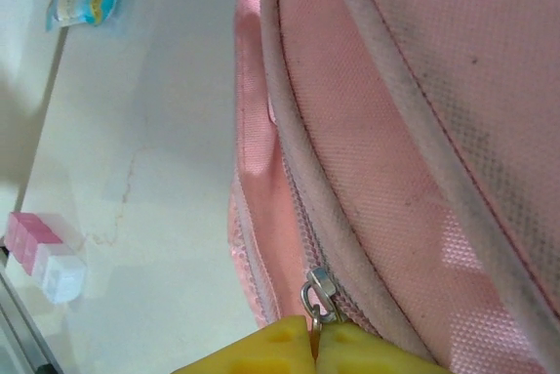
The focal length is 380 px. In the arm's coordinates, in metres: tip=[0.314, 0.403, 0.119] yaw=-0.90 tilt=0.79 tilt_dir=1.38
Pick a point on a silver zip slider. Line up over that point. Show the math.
Silver zip slider: pixel (333, 312)
Going straight down, the gripper lands at: (435, 293)
Gap right in the picture ≈ 0.006 m (measured in the arm's xy plane; from this camera angle, the point appears left of the landing spot)
Gap up in the picture ≈ 0.007 m (measured in the arm's xy plane; from this camera angle, the point appears below the landing spot)
Picture right, in the arm's axes = (cos(yaw), sin(yaw)) = (cos(-0.90), sin(-0.90)) = (0.622, -0.783)
Picture up, in the arm's axes = (-sin(yaw), cos(yaw)) = (0.783, 0.622)
Move = gap right · picture right + gap up · picture up = 0.006 · (0.622, -0.783) + 0.007 · (0.783, 0.622) = (0.009, 0.000) m
Goal = tip + move = (0.314, 0.403) + (0.009, 0.000) = (0.323, 0.403) m
Length of the move = √(0.009² + 0.000²) = 0.009 m
Lined up before the move (within 0.02 m)? 0.009 < 0.02, so yes
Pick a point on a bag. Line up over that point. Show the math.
Bag: pixel (500, 269)
Going straight down, the gripper lands at: (435, 293)
Gap right in the picture ≈ 0.041 m
Gap up in the picture ≈ 0.018 m
Picture right, in the arm's axes = (cos(yaw), sin(yaw)) = (cos(-0.90), sin(-0.90)) = (0.622, -0.783)
Picture up, in the arm's axes = (-sin(yaw), cos(yaw)) = (0.783, 0.622)
Move = gap right · picture right + gap up · picture up = 0.041 · (0.622, -0.783) + 0.018 · (0.783, 0.622) = (0.040, -0.021) m
Goal = tip + move = (0.314, 0.403) + (0.040, -0.021) = (0.354, 0.382) m
Length of the move = √(0.040² + (-0.021)²) = 0.045 m
Lined up before the move (within 0.02 m)? 0.045 ≥ 0.02, so no
